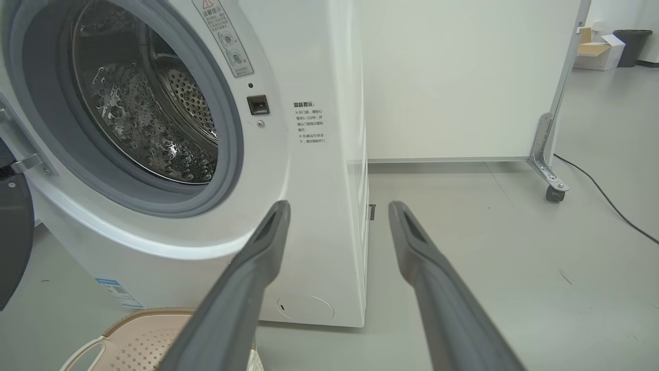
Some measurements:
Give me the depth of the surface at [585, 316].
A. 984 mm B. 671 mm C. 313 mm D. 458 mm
D. 458 mm
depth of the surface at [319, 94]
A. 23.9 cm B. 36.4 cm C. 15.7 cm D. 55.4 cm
A. 23.9 cm
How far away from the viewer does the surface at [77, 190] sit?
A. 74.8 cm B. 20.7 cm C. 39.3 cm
C. 39.3 cm
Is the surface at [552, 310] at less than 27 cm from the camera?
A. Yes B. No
B. No
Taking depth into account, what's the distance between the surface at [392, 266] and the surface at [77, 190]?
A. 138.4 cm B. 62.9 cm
B. 62.9 cm
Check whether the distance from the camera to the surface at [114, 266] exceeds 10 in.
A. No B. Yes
B. Yes
